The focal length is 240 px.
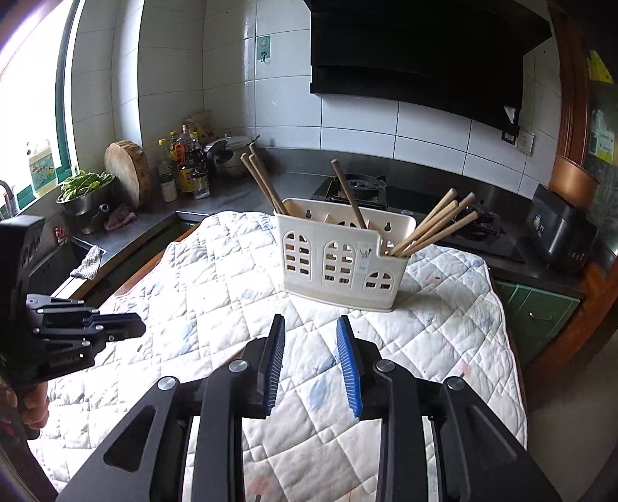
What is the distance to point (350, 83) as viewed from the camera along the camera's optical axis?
72.1 centimetres

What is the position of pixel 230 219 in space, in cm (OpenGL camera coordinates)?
(-20.9, 11.8, -61.1)

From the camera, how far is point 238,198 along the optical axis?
2.624ft

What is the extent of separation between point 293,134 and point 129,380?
1.077m

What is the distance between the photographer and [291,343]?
0.311 m

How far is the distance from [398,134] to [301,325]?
895mm

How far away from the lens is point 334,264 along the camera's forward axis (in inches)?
12.95

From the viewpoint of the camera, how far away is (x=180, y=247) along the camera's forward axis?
0.474m

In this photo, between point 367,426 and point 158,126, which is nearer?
point 367,426

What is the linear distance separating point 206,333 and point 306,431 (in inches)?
7.80

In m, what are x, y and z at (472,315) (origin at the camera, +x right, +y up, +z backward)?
(0.290, -0.092, -0.341)

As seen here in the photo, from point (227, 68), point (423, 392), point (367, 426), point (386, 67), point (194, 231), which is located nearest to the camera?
point (423, 392)

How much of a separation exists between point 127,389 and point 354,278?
0.367 m

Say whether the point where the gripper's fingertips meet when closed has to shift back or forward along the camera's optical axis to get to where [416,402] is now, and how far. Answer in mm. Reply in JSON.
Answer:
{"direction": "back", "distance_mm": 71}

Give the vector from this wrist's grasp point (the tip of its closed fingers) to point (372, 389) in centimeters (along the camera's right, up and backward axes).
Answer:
(2.1, -0.7, 5.7)

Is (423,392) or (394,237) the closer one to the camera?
(423,392)

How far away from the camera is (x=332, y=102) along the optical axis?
0.843 m

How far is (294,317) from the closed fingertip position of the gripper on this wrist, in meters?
0.226

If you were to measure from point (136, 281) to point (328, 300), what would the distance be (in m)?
0.397

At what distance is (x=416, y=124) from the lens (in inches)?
30.97

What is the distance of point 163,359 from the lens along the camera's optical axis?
273 mm

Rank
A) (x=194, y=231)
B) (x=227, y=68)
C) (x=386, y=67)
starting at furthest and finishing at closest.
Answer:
(x=227, y=68), (x=386, y=67), (x=194, y=231)

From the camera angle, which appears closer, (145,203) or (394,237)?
(394,237)

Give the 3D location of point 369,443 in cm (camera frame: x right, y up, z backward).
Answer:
(6.7, -19.7, -19.8)

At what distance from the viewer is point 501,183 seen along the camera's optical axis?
77.2cm

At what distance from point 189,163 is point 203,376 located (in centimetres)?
81.4

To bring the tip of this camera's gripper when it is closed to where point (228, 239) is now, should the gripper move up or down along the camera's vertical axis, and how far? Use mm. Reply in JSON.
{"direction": "up", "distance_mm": 91}
